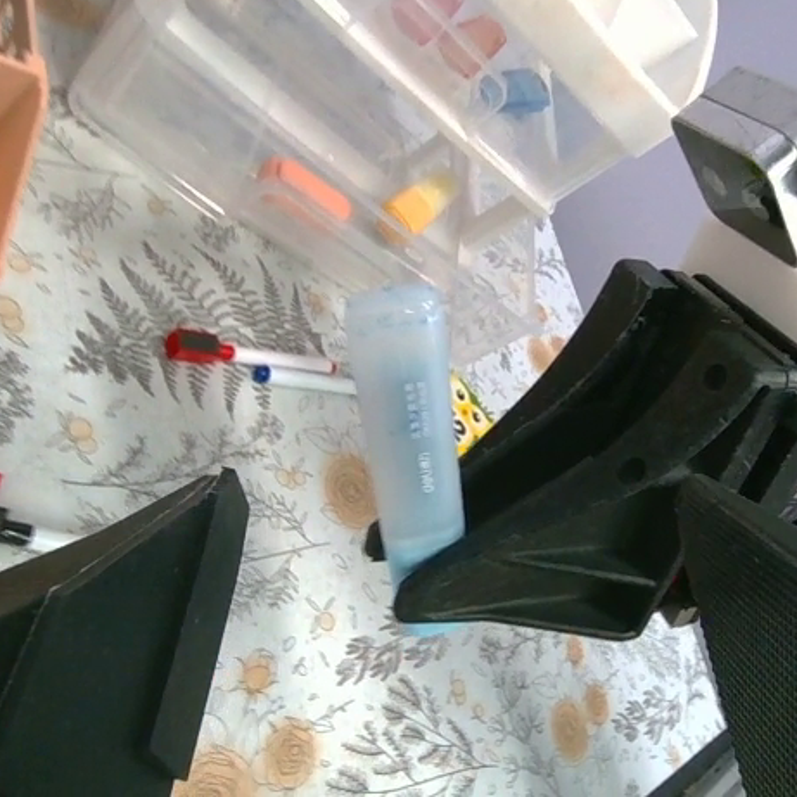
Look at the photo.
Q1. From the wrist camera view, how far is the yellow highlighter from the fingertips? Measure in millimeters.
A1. 284

